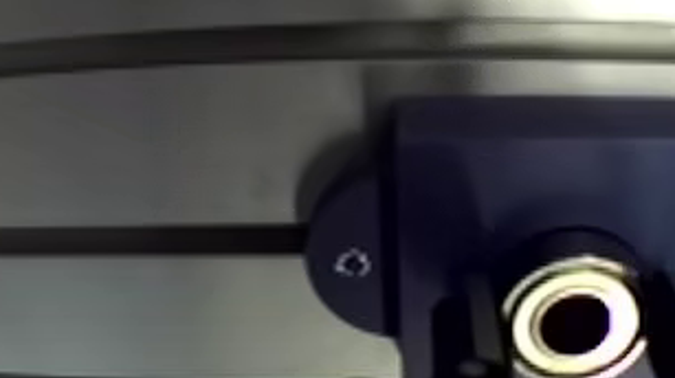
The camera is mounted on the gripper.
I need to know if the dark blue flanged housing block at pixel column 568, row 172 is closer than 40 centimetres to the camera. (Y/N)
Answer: Y
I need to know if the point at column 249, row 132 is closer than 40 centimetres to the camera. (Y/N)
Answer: Y
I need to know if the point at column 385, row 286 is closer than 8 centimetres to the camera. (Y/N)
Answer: N
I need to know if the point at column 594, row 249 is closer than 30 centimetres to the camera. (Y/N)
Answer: Y
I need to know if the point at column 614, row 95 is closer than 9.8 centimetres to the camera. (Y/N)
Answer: N
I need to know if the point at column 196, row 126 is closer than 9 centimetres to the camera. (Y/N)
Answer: N
